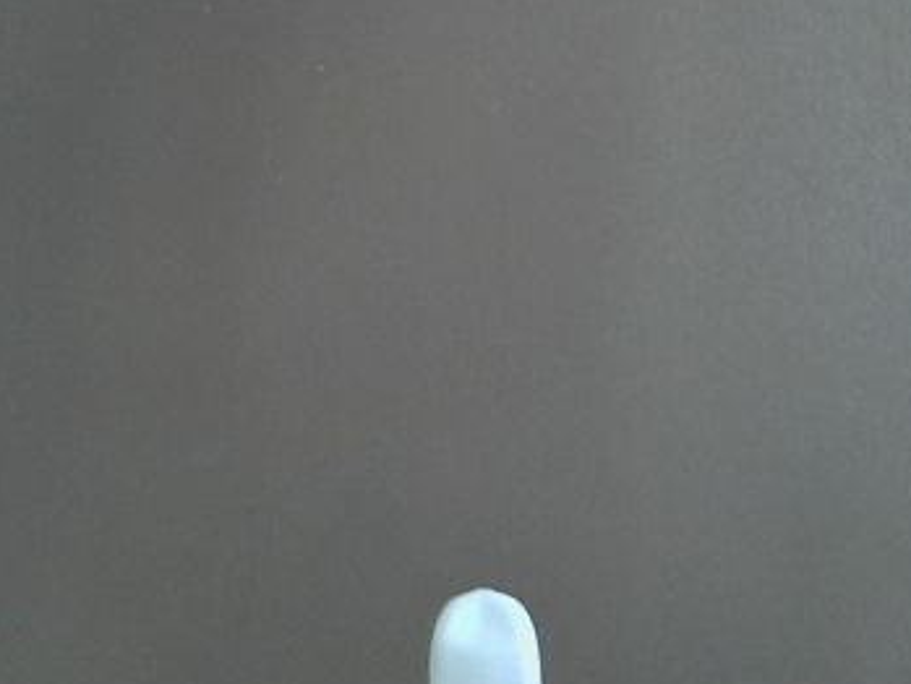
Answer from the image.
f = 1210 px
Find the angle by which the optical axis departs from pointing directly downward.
20°.
